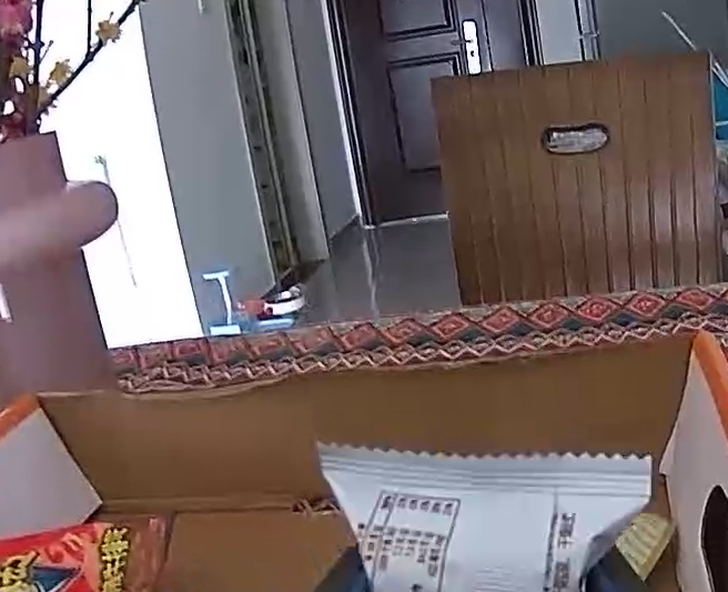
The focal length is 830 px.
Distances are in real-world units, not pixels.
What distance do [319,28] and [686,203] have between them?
3.660 metres

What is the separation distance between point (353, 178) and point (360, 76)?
602mm

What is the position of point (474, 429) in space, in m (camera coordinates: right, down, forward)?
(0.047, 0.057, 0.347)

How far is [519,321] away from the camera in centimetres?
58.8

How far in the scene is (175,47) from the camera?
2950 millimetres

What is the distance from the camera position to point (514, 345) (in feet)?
1.789

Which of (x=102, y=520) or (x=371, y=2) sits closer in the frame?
(x=102, y=520)

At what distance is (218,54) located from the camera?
3315 millimetres

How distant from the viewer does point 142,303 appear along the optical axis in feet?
9.708

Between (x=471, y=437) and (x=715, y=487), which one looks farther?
(x=471, y=437)

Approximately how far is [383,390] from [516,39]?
14.755 ft

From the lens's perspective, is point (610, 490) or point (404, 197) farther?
point (404, 197)

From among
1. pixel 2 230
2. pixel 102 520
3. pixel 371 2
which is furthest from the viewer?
pixel 371 2

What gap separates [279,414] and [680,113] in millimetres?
878

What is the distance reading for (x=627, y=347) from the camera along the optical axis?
0.319 metres

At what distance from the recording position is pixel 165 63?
286.3 cm

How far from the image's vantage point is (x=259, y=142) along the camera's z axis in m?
3.653

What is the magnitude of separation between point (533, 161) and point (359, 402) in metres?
0.835

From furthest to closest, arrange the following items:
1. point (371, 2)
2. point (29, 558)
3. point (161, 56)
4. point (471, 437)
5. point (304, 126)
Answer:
point (371, 2)
point (304, 126)
point (161, 56)
point (471, 437)
point (29, 558)

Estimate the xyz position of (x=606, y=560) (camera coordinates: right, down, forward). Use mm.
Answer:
(36, 40, 116)

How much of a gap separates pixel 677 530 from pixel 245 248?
3.198 meters

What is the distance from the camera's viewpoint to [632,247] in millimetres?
1109

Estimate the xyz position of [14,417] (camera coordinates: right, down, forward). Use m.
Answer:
(-0.175, 0.056, 0.382)
